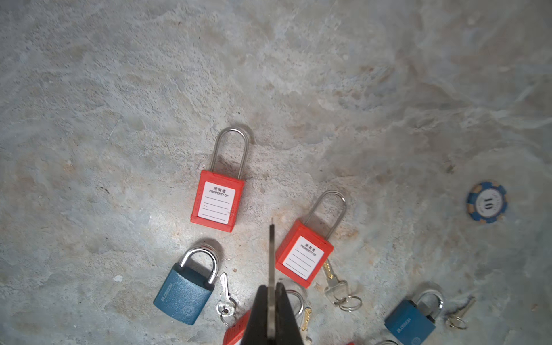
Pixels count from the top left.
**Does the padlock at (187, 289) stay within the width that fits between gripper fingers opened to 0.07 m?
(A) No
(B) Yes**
B

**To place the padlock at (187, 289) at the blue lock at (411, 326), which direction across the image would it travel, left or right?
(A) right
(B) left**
A

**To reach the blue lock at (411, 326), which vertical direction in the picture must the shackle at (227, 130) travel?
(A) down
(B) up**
A

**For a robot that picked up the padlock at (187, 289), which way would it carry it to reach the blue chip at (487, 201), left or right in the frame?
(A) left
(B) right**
B

